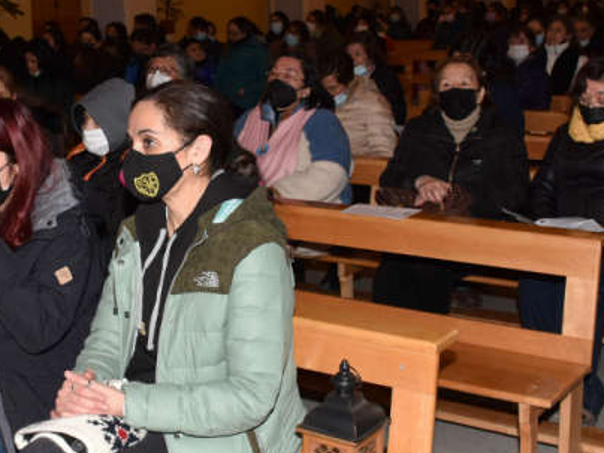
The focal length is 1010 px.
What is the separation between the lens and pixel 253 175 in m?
2.53

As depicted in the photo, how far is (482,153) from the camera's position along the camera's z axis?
453 centimetres

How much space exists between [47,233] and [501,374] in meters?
1.56

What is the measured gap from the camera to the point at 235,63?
9.00 metres

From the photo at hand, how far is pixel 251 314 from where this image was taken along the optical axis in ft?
7.37

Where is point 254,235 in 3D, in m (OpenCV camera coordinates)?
(-0.11, 0.02, 2.29)

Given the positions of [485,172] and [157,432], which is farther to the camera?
[485,172]

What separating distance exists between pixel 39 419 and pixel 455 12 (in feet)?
37.1

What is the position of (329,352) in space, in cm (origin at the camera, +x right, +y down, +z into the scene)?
(7, 33, 267)

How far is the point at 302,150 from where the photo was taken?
187 inches

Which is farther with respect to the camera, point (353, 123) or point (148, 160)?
point (353, 123)

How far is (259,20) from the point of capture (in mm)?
19217

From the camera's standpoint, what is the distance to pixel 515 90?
227 inches

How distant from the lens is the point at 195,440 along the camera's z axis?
7.60 ft

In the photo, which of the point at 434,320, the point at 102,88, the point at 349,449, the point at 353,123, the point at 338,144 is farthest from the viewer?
the point at 353,123

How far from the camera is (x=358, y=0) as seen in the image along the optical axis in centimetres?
2210

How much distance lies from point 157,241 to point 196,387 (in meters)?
0.44

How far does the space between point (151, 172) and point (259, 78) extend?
6671 millimetres

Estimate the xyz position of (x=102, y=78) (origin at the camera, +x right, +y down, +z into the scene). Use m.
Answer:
(-1.87, -1.39, 9.32)

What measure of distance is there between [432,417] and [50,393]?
0.97 m

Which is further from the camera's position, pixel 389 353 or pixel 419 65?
pixel 419 65

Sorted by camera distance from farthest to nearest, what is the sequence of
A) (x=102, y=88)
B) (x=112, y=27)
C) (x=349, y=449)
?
1. (x=112, y=27)
2. (x=102, y=88)
3. (x=349, y=449)

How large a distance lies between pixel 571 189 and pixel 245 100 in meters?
4.77
